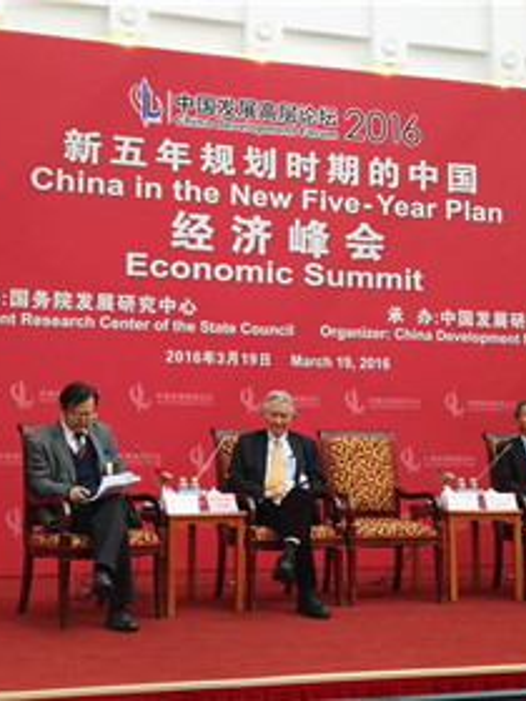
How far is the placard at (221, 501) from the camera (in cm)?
527.0
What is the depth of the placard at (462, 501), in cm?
576.9
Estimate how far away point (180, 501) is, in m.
5.084
